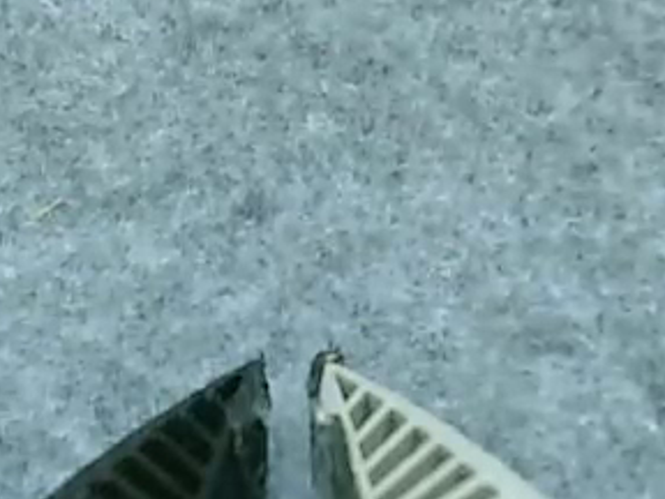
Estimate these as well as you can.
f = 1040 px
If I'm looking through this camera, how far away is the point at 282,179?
0.133 m.
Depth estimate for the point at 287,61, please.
0.134 m.
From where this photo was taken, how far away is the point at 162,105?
0.136 m.
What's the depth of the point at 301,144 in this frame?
0.133 m.
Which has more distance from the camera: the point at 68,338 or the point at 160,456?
The point at 68,338.
